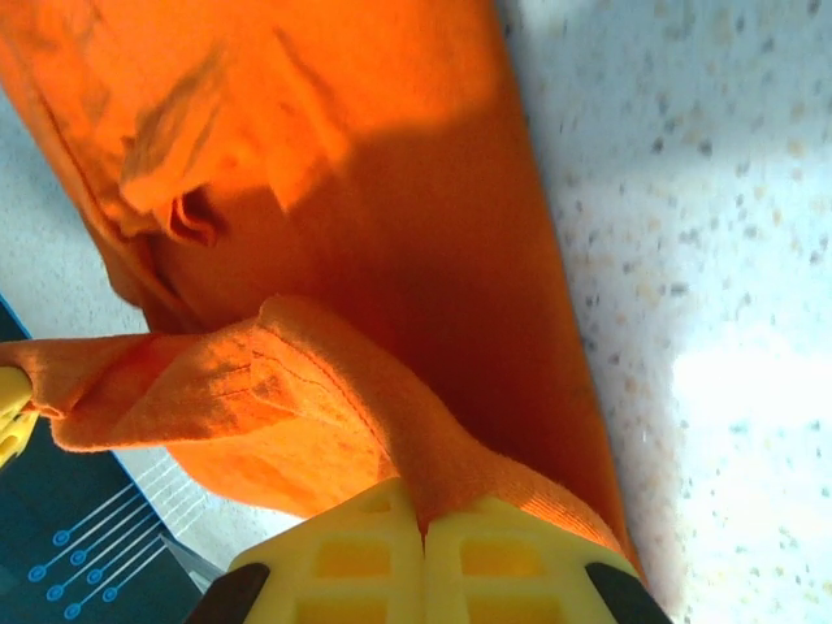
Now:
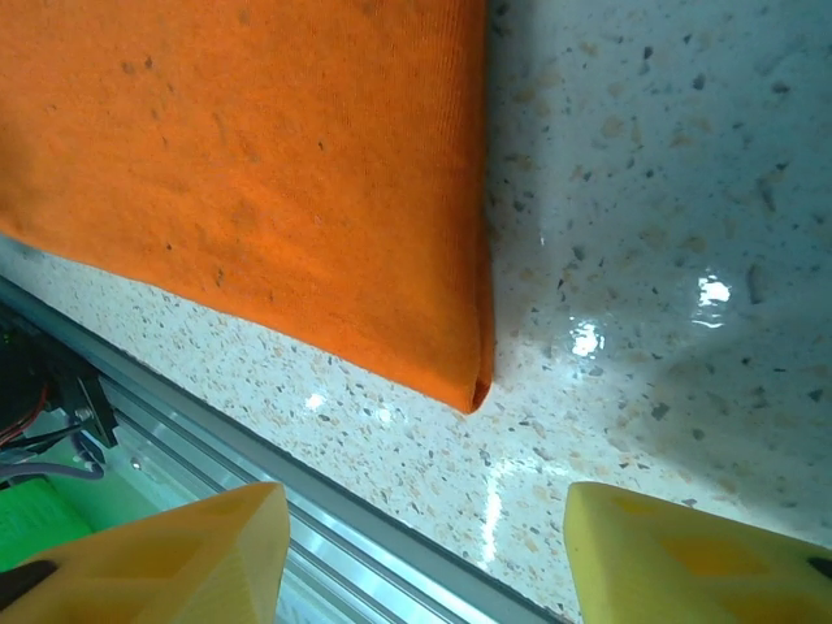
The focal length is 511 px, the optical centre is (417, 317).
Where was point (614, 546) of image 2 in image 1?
on the gripper
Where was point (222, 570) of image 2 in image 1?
on the gripper
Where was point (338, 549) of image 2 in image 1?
out of view
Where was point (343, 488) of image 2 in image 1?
out of view
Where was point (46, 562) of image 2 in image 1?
on the gripper
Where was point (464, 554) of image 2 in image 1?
out of view
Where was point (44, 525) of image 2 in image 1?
out of view
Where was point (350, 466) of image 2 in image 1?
out of view
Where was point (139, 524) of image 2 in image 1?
on the gripper
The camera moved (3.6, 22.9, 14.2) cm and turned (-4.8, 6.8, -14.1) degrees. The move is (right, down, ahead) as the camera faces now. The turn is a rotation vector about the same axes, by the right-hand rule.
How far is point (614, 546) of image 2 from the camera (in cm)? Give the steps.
Same point in image 1: it moves with the camera, so can't triangulate
Estimated depth ≈ 7.1 cm
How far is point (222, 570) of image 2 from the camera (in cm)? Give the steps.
Same point in image 1: it moves with the camera, so can't triangulate
Estimated depth ≈ 6.5 cm
